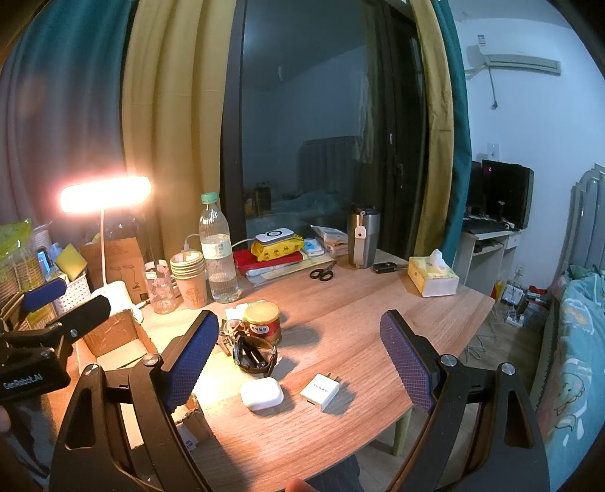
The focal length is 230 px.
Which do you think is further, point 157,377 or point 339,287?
point 339,287

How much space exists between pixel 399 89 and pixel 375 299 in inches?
44.13

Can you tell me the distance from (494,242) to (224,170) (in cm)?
151.0

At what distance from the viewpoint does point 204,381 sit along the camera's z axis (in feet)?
0.928

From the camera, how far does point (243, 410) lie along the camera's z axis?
9.59 inches

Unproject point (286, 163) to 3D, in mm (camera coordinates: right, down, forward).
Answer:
(-46, -305, 809)

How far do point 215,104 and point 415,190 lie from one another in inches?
39.57

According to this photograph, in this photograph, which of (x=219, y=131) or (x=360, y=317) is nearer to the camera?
(x=360, y=317)

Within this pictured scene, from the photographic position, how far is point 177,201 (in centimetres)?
54.0

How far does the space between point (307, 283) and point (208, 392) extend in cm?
35.1

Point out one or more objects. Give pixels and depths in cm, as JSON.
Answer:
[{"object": "white charger", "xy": [320, 391], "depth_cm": 25.3}, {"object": "white earbud case", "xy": [262, 394], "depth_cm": 24.9}]

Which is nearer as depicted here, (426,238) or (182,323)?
(182,323)

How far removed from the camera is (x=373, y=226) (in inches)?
22.36

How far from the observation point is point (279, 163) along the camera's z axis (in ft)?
2.591

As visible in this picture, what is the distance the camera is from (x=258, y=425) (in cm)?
22.2

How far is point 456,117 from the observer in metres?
0.814

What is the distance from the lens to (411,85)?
93.9cm

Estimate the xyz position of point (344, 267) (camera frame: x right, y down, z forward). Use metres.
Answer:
(0.126, 0.054, 0.629)
